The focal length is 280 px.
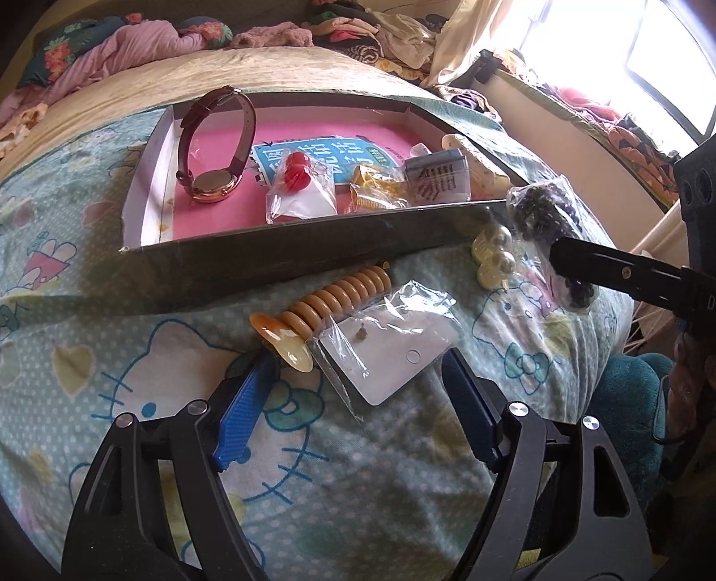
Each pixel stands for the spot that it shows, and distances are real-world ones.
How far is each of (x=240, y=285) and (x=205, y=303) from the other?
0.018 m

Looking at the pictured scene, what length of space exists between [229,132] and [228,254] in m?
0.204

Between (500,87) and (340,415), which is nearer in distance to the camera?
(340,415)

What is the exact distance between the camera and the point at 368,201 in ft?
0.476

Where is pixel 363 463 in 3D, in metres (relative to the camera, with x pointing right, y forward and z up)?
(0.002, 0.094, -0.071)

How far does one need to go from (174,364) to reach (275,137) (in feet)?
0.722

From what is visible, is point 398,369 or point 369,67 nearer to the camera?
point 398,369

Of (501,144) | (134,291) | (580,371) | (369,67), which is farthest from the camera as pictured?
(369,67)

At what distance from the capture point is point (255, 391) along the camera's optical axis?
0.295 feet

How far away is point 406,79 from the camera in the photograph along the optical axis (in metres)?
1.356

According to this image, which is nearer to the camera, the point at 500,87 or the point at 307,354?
the point at 307,354

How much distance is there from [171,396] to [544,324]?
0.231 m

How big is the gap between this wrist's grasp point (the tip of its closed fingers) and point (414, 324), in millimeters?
32

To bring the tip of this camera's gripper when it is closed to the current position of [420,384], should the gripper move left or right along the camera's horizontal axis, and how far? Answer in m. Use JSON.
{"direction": "right", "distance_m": 0.029}

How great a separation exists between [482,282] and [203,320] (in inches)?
6.72

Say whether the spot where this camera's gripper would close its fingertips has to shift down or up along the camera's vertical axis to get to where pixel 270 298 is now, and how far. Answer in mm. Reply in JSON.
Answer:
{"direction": "up", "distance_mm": 29}

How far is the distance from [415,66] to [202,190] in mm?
1763

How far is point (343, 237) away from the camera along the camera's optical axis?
0.399 ft

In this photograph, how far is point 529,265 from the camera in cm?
20.8

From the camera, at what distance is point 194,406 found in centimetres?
7.0

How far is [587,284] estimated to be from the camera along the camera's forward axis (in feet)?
0.322

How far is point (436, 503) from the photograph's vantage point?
87 millimetres

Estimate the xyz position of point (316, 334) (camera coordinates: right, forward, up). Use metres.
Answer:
(-0.017, 0.112, -0.020)

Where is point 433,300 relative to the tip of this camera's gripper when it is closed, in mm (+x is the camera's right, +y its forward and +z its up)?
(43, 20, 26)

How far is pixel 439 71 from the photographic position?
1.256 m

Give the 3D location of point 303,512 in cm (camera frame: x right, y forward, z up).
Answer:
(-2.0, 7.6, -8.6)

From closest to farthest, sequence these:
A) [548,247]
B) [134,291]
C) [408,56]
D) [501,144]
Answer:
1. [134,291]
2. [548,247]
3. [501,144]
4. [408,56]
